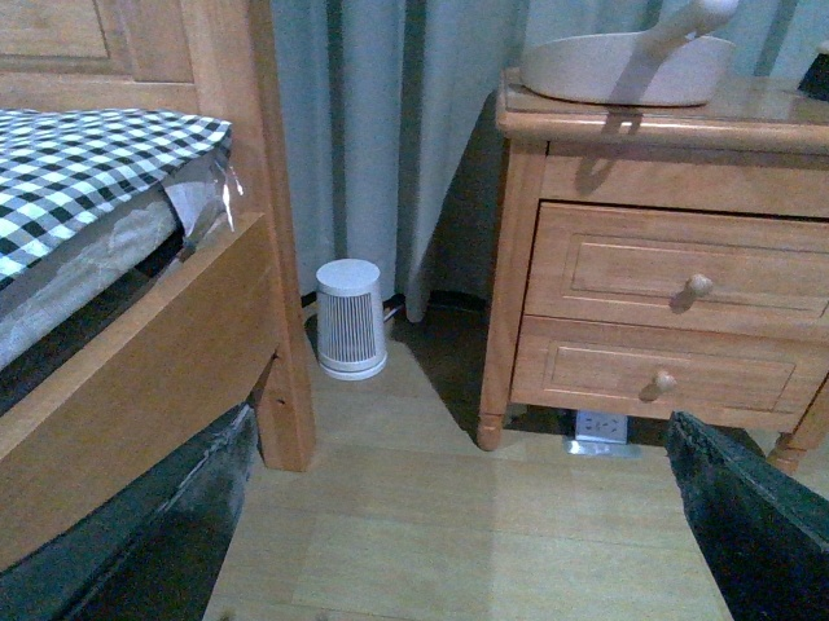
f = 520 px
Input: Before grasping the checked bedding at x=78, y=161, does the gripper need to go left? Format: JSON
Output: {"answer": true}
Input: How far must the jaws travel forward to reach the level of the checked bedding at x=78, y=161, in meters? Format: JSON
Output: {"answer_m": 0.260}
